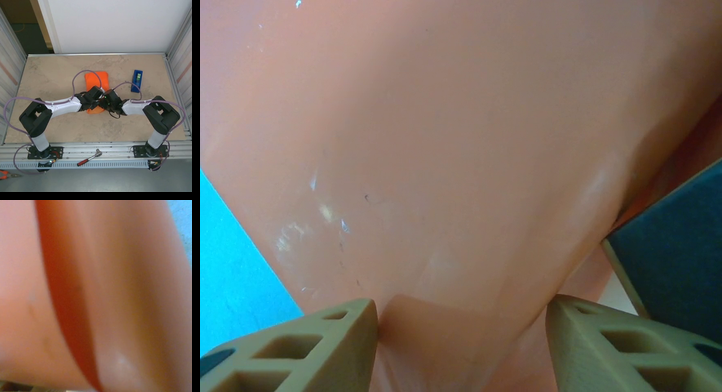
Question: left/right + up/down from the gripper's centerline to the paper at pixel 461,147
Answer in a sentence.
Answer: In its own frame, the gripper should go toward the paper at pixel 461,147 by 0.0 centimetres right and 4.2 centimetres up.

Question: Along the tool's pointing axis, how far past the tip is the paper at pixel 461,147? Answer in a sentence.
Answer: Along the tool axis, the paper at pixel 461,147 sits beyond the tool tip by 2.5 centimetres.

